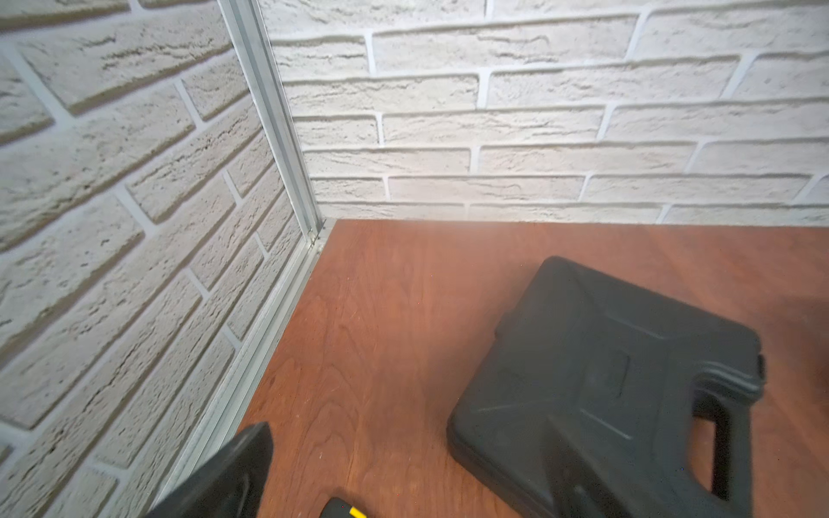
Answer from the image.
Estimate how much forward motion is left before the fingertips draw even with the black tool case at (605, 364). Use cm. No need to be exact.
12

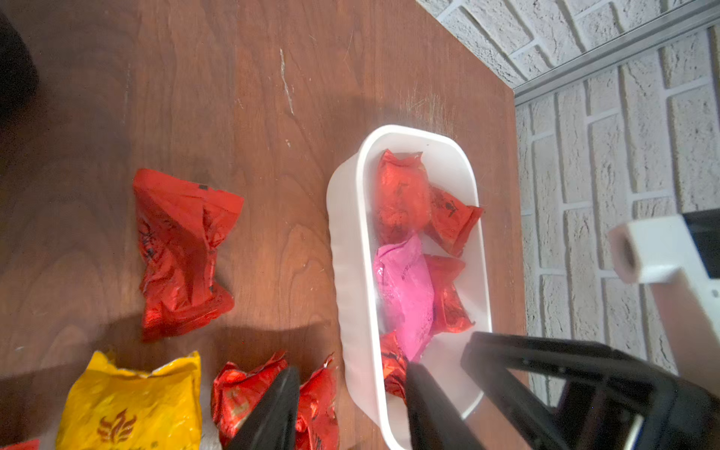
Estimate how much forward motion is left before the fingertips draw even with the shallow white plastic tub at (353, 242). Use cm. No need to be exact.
11

